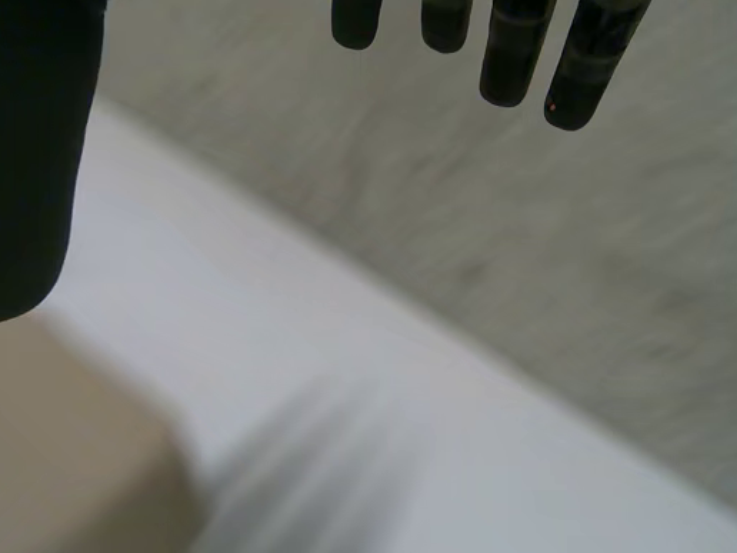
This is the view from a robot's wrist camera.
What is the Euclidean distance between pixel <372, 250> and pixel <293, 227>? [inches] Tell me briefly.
A string stretched from pixel <372, 250> to pixel <293, 227> would measure 4 inches.
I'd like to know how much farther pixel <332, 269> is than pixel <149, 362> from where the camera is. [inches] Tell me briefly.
Seen from the camera, pixel <332, 269> lies further off than pixel <149, 362> by about 9 inches.
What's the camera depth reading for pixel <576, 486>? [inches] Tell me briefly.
The estimated depth of pixel <576, 486> from the camera is 21 inches.
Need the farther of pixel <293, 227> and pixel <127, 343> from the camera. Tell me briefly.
Measured from the camera, the farther of pixel <293, 227> and pixel <127, 343> is pixel <293, 227>.
